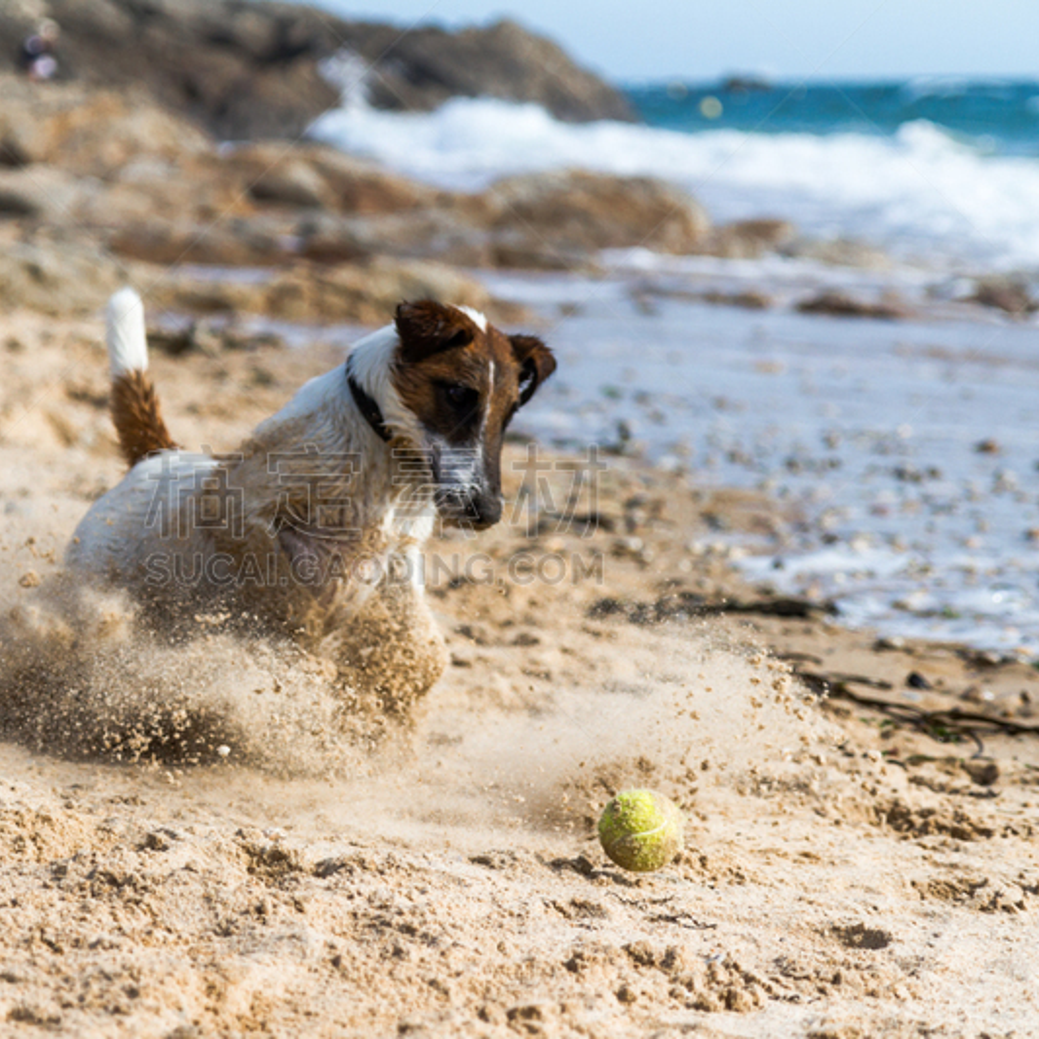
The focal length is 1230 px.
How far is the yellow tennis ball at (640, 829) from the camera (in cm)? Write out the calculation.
Opposite edges: (597, 828), (682, 828)
Actual size ≈ 25.4 cm
Size in the image = 682 - 597 = 85 px
Depth = focal length * actual size / size in the image = 1230 * 25.4 / 85 = 367.6 cm
